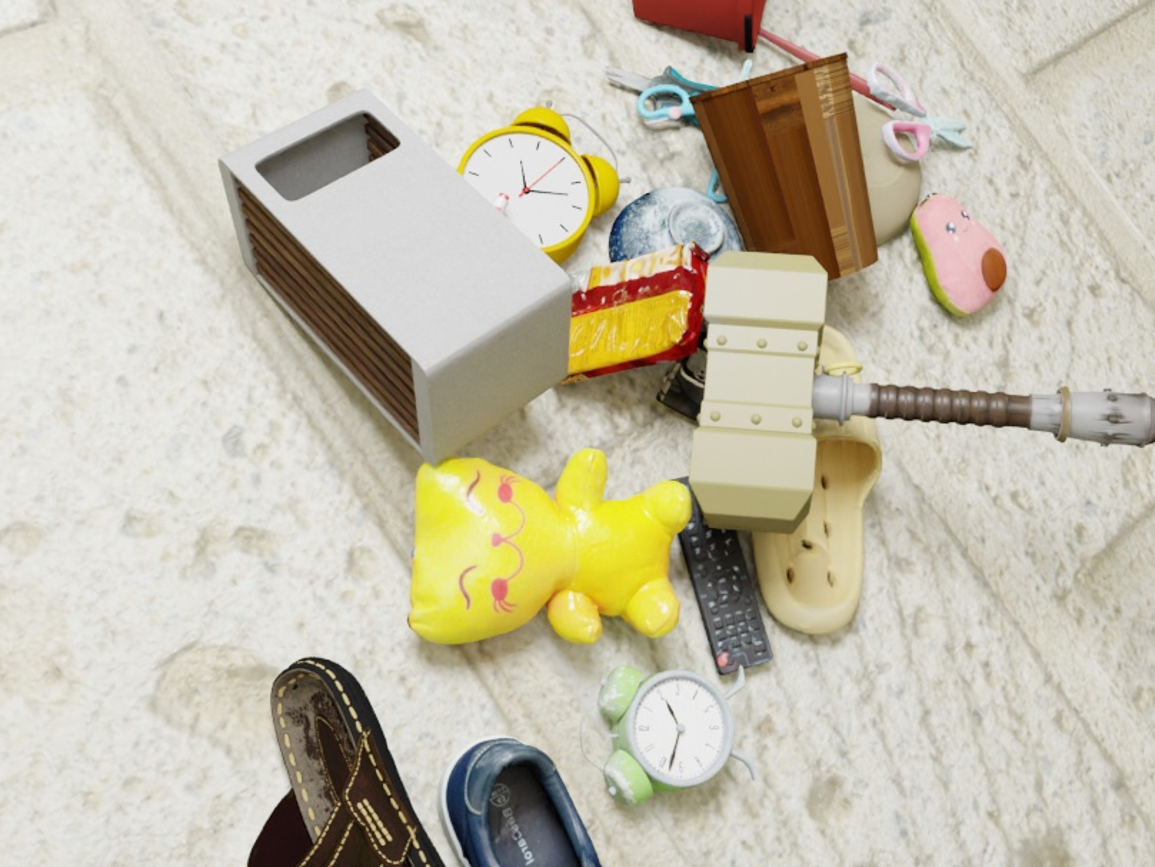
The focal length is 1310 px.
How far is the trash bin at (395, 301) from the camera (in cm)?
89.7
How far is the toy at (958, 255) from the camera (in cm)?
116.8
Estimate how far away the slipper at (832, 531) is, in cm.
102.6
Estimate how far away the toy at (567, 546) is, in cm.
91.9
